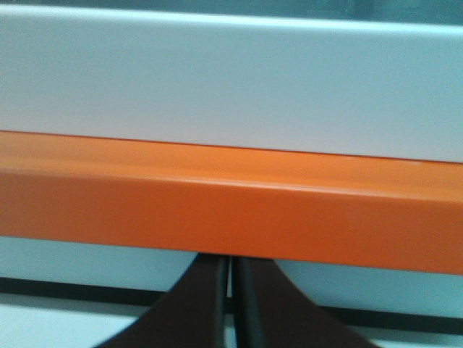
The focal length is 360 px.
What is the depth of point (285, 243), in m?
0.090
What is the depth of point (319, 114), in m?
0.102
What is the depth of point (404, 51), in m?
0.091
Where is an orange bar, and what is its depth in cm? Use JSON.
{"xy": [231, 210], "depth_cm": 9.0}
